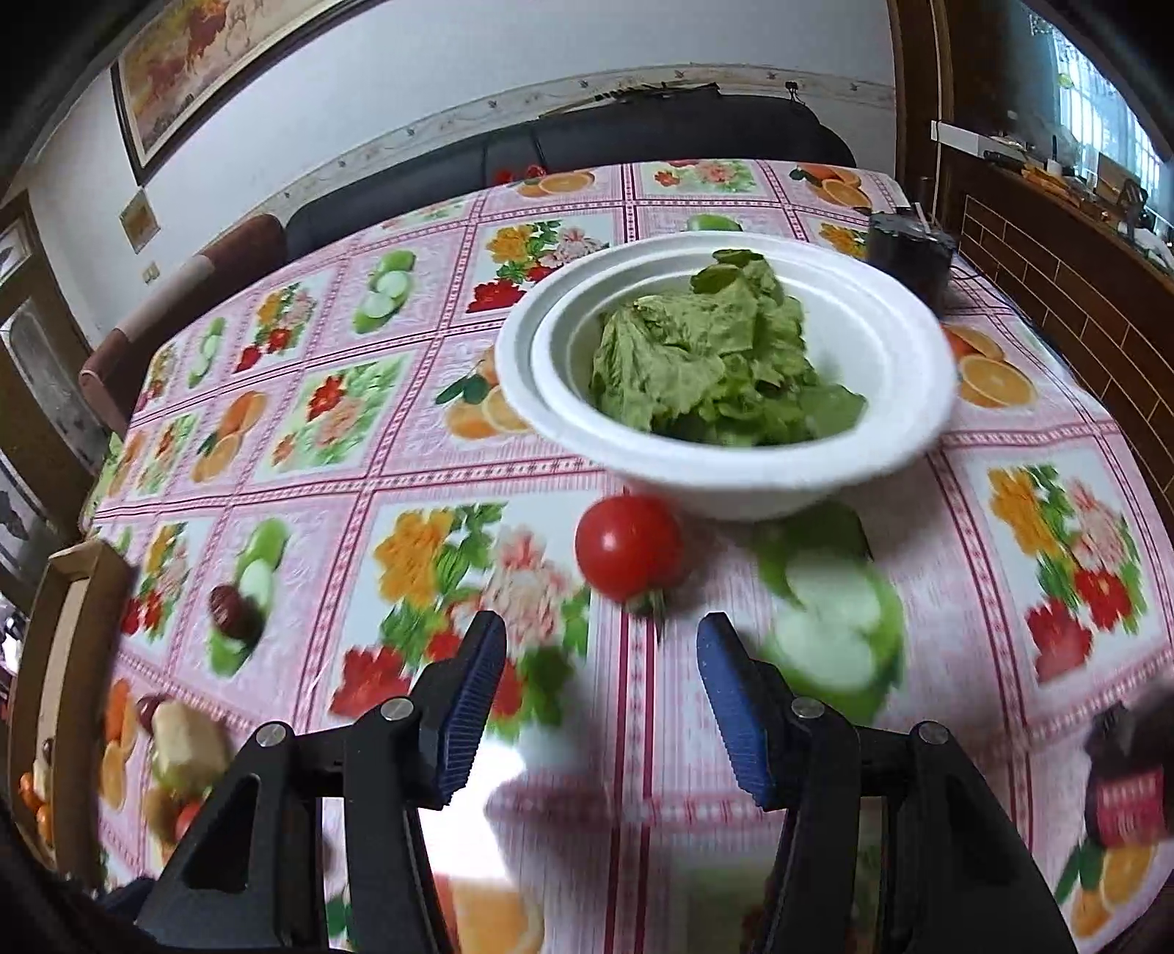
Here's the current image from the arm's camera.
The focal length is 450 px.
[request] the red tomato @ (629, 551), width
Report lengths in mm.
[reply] around 31 mm
